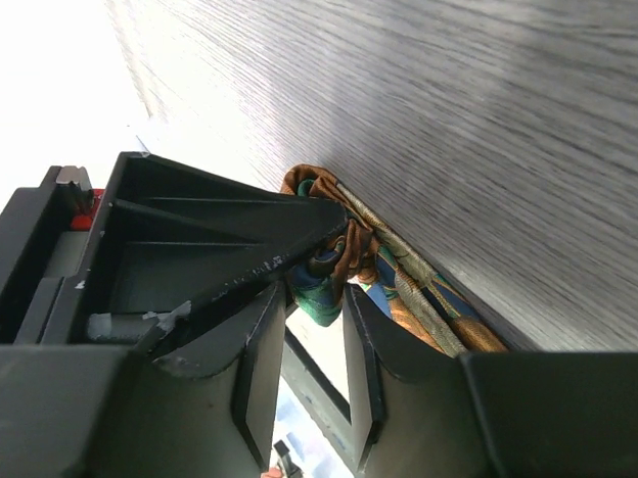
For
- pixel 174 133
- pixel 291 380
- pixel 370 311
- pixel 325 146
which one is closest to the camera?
pixel 370 311

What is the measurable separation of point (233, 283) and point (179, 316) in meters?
0.020

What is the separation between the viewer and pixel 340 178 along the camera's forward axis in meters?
0.160

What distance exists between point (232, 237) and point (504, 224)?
8.1 cm

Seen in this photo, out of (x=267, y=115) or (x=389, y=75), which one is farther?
(x=267, y=115)

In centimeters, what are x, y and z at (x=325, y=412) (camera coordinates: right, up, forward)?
(0.6, -15.8, 36.3)

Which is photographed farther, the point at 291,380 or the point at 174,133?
the point at 291,380

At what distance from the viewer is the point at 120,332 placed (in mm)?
94

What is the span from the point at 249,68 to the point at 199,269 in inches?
4.11

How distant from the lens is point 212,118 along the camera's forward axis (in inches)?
10.08

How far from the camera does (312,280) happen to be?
142mm

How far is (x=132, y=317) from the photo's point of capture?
0.317 feet

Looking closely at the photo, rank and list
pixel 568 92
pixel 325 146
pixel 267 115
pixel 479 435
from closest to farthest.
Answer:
pixel 479 435
pixel 568 92
pixel 325 146
pixel 267 115

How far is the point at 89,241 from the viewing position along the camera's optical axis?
0.340 feet

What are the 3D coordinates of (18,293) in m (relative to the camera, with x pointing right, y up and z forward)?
(-0.072, -0.013, 0.095)

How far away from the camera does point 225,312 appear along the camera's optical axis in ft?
0.383

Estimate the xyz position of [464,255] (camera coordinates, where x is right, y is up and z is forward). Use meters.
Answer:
(0.044, -0.005, 0.121)

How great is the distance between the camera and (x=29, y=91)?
0.521m

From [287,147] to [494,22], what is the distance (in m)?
0.116

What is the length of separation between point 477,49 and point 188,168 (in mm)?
97

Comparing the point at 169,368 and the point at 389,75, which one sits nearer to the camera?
the point at 169,368

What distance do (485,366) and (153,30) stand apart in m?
0.309

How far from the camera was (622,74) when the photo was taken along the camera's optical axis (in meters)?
0.068
